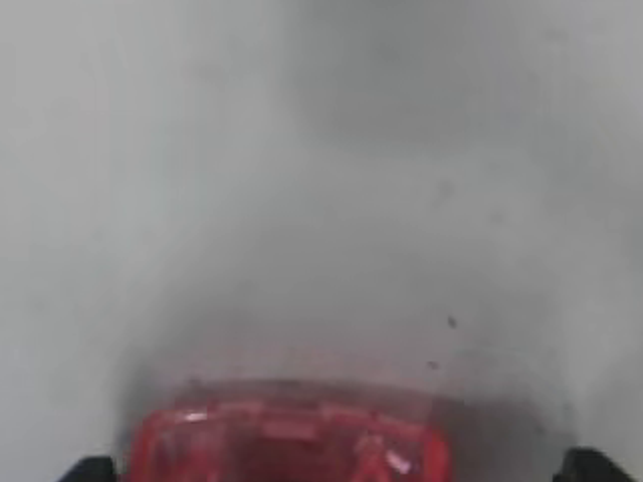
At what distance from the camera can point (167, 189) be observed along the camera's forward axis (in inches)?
4.36

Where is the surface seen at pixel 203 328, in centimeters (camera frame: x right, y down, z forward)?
(-1.4, 1.0, 11.6)

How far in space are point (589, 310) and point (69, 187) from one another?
0.06m

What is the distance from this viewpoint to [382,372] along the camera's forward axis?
0.385 ft

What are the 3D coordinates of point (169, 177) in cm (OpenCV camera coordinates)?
(-1.7, -0.7, 11.0)

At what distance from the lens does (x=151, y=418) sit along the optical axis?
0.371 feet

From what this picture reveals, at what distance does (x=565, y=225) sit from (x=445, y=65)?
23mm

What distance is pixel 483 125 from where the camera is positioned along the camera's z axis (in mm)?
106

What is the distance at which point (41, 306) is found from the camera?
11.6cm

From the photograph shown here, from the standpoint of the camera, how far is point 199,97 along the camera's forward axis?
0.11 metres

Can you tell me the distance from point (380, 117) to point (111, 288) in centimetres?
3.7

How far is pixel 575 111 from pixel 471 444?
0.140ft

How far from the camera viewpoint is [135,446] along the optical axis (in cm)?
11.3

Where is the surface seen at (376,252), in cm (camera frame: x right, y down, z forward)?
(0.6, 0.1, 11.2)

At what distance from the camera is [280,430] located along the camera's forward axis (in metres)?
0.11

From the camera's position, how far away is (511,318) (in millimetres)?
114

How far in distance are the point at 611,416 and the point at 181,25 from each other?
0.222 ft
